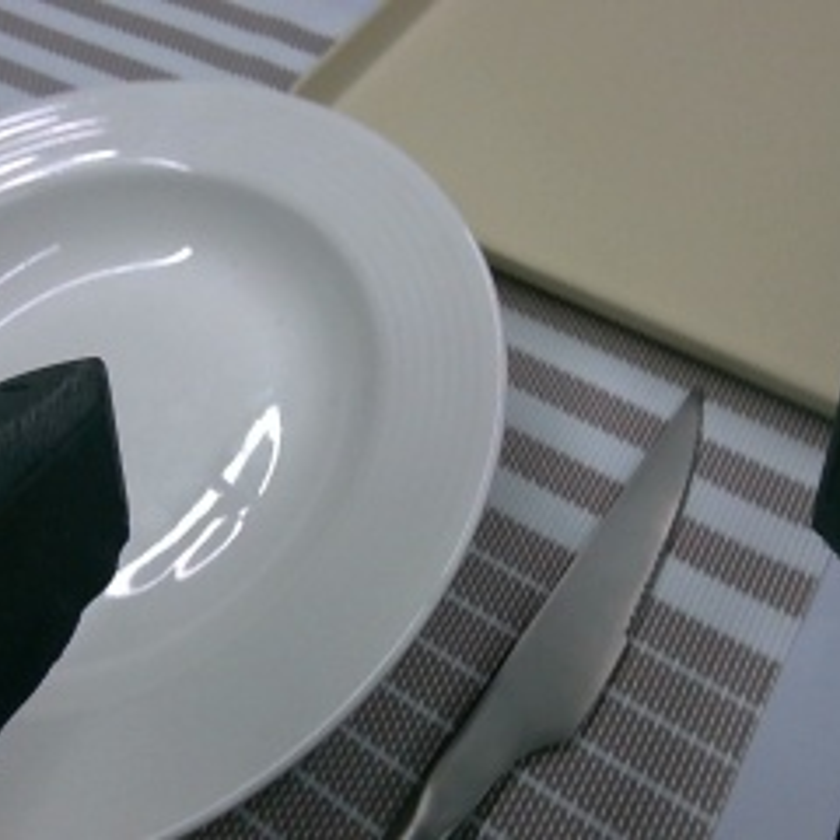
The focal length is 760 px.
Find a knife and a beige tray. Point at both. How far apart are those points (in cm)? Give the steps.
Knife: pixel (537, 705), depth ≈ 16.8 cm
Beige tray: pixel (820, 183), depth ≈ 23.6 cm
Gap in the image plane ≈ 16.9 cm
Depth gap = 23.6 - 16.8 = 6.8 cm
Total distance = √(gap in the image plane² + depth gap²) = √(16.9² + 6.8²) = 18.2 cm
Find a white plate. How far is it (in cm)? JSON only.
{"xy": [187, 232], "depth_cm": 22.6}
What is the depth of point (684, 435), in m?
0.198
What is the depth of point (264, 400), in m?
0.205
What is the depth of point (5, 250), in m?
0.225
